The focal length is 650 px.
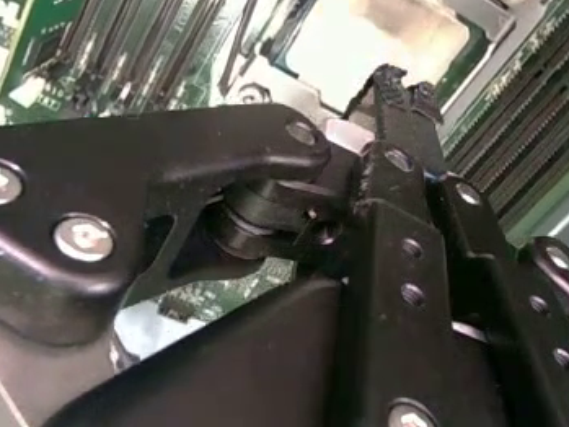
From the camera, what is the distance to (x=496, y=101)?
0.197 m

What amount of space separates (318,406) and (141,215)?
0.030m

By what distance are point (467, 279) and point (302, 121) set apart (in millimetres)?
40

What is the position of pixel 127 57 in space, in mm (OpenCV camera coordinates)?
(-47, -47, 195)

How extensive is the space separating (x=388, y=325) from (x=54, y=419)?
0.036 meters

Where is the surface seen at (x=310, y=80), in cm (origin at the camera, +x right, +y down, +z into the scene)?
(0.8, -4.0, 19.1)

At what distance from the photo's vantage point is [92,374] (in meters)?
0.071

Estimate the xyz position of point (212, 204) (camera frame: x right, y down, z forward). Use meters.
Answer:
(-0.012, -0.002, 0.111)

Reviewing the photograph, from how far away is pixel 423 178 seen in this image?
123mm

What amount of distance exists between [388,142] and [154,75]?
9.8 centimetres

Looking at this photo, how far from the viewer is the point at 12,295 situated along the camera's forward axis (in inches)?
2.71

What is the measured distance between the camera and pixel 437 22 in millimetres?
176

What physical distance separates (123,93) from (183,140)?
11.3cm

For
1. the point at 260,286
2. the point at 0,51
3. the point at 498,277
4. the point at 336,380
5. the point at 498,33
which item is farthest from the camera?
the point at 260,286

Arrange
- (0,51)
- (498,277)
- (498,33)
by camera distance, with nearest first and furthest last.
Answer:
(498,277)
(498,33)
(0,51)

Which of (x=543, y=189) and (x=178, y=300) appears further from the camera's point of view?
(x=178, y=300)

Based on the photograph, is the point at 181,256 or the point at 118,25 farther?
the point at 118,25

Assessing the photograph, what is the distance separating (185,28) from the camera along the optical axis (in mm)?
189

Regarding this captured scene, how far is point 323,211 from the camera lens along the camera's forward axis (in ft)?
0.370

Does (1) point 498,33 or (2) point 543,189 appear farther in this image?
(2) point 543,189

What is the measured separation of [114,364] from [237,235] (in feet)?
0.128

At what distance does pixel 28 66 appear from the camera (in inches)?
6.87

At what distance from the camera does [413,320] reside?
0.257 feet
